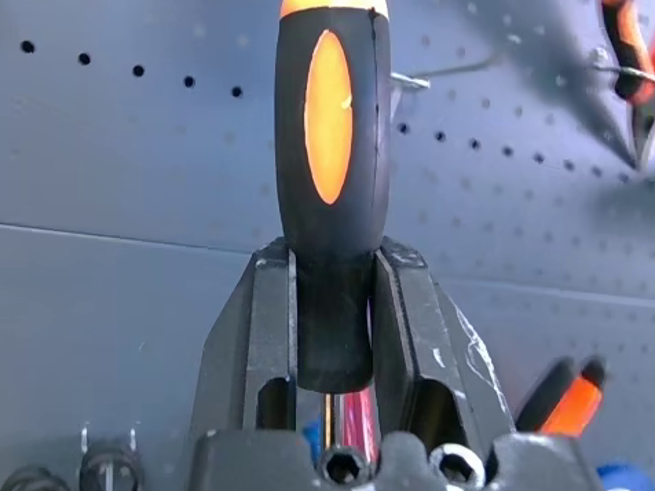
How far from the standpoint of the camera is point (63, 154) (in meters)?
0.258

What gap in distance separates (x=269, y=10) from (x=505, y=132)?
162mm

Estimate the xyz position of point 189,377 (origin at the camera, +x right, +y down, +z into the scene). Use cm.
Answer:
(-8.0, 7.5, 30.8)

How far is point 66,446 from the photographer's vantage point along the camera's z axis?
0.293 metres

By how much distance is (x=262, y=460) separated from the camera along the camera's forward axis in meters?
0.061

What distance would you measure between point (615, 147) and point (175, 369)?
0.319 m

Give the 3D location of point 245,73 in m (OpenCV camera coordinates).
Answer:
(-0.044, -0.090, 0.279)

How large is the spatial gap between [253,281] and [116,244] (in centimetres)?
19.5

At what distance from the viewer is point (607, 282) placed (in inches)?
15.87

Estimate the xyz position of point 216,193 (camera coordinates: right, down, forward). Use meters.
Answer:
(-0.060, -0.028, 0.287)

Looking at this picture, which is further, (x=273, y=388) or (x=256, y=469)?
(x=273, y=388)

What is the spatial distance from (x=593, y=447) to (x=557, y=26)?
321 mm

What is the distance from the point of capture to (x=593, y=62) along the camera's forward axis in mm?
351

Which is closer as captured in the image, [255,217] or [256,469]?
[256,469]

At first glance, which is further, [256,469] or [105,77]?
[105,77]

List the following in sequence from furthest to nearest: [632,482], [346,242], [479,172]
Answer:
[632,482]
[479,172]
[346,242]

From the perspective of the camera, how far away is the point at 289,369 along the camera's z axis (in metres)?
0.083

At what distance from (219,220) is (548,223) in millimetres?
220

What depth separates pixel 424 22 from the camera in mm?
303

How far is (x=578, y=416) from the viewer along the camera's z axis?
0.370 meters

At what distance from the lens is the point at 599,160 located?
1.218 ft

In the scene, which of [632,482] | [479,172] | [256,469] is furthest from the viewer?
[632,482]

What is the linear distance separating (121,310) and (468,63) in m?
0.240
